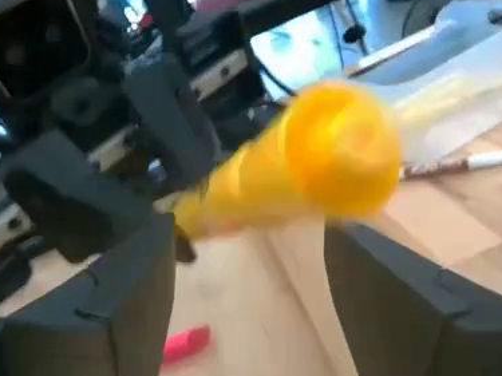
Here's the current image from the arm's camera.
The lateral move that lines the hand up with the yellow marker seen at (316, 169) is 1.0 centimetres right.
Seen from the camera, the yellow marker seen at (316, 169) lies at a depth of 8.5 centimetres.
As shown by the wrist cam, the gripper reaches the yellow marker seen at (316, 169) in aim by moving up.
